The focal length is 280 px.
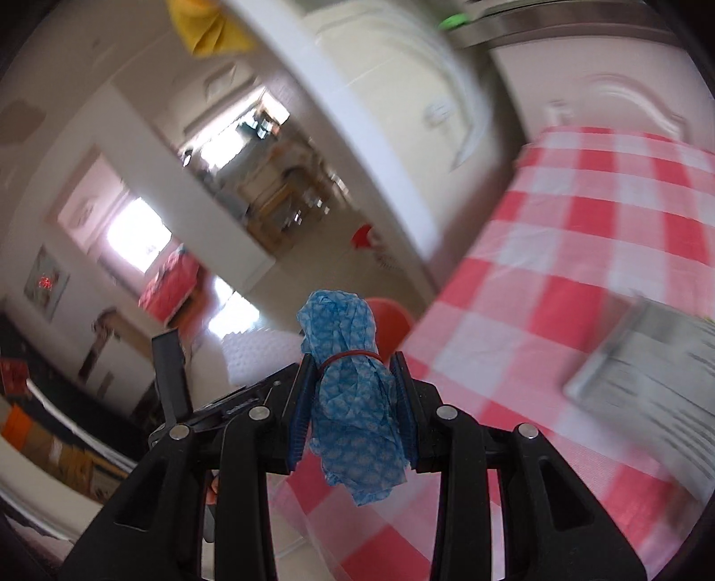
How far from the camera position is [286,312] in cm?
167.3

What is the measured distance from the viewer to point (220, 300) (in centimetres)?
260.0

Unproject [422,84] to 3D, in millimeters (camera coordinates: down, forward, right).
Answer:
(-347, 352, 114)

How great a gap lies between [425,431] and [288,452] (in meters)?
0.040

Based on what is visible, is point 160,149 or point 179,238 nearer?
point 160,149

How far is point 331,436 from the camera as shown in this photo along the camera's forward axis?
0.094 m

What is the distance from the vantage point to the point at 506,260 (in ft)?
0.732

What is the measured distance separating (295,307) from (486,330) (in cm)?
152.7

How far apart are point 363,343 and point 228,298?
2.698 meters

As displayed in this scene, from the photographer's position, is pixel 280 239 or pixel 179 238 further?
pixel 280 239

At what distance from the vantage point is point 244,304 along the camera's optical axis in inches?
85.86

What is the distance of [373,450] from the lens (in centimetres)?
8.9

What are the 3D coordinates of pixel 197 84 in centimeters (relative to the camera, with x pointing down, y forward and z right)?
(-310.3, 269.8, -233.3)

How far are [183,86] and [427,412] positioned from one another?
4416mm

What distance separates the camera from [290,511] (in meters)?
0.181

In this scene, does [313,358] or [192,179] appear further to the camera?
[192,179]

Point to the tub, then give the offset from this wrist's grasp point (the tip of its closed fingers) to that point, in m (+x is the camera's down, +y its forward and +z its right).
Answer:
(389,322), offset (0.011, 0.294, 0.054)

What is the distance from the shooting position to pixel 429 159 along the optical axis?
41.1 centimetres
